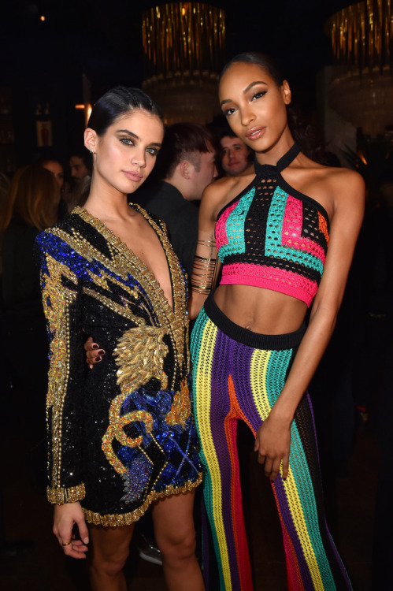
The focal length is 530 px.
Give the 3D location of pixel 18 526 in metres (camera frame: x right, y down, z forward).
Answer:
(-0.87, 1.13, 2.57)

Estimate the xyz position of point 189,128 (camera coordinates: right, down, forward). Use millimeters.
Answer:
(-32, -765, 2402)

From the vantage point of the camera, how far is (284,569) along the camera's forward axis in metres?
2.22

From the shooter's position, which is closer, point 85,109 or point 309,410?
point 309,410

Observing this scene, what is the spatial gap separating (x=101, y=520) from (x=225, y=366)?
536mm

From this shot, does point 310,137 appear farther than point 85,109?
No

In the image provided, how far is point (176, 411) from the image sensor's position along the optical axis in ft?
4.72

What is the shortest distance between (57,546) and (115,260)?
171 centimetres

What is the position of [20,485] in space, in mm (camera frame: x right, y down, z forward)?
(-991, 1069, 2955)

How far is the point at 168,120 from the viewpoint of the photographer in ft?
14.3

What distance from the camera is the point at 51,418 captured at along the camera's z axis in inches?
49.4

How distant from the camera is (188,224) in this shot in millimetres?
2246

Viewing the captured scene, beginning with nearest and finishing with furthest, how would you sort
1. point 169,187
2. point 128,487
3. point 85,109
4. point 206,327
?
point 128,487
point 206,327
point 169,187
point 85,109

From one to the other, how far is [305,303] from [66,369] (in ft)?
2.29

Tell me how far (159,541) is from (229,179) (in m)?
1.13

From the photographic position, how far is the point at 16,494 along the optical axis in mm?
2873

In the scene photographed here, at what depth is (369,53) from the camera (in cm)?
379

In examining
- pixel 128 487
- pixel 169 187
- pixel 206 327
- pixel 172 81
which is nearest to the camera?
pixel 128 487

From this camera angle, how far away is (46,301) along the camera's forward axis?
1276 millimetres

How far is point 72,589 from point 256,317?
1439 millimetres

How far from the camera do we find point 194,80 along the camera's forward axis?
4008 millimetres

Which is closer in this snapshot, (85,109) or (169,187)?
(169,187)

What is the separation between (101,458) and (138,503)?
0.53 feet
